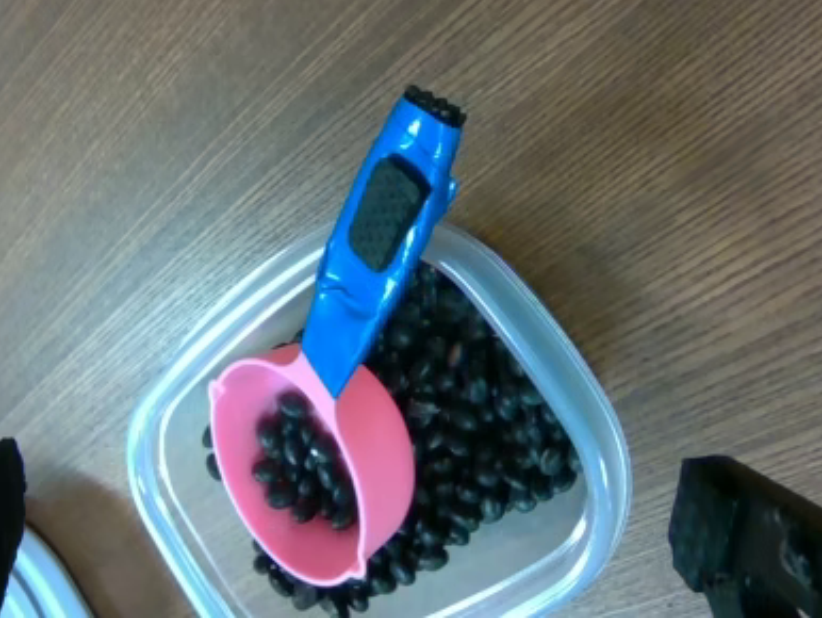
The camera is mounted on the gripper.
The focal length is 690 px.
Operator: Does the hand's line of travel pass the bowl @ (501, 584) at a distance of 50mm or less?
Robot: no
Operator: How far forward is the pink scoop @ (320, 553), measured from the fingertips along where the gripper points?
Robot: 9.2cm
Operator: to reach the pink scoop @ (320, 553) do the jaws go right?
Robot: no
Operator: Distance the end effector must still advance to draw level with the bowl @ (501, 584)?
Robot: 6.2cm
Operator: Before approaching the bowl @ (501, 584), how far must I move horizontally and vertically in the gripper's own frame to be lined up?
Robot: right by 4.0cm, down by 9.8cm
